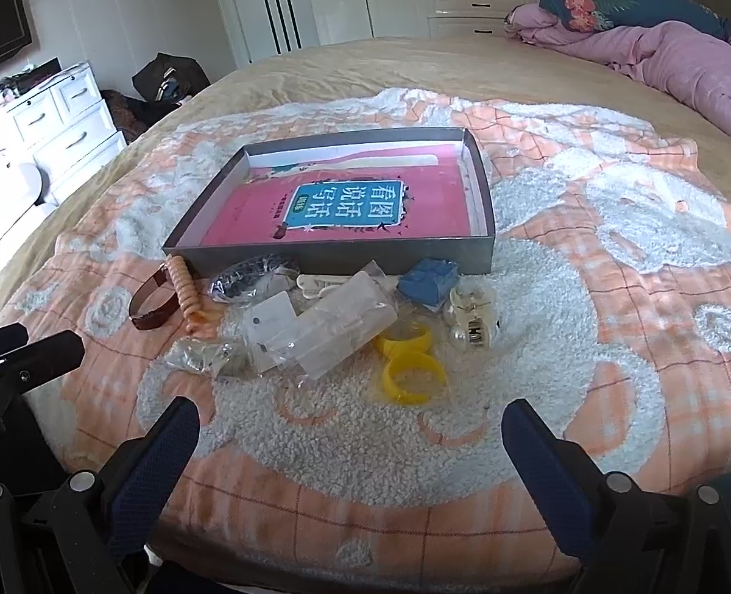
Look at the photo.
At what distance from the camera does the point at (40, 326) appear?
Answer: 31.4 cm
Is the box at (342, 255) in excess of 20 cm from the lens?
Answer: yes
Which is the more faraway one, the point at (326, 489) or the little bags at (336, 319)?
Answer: the little bags at (336, 319)
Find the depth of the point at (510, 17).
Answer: 113.2 cm
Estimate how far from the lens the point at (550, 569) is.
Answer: 15.2 cm
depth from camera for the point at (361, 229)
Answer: 35.9 cm
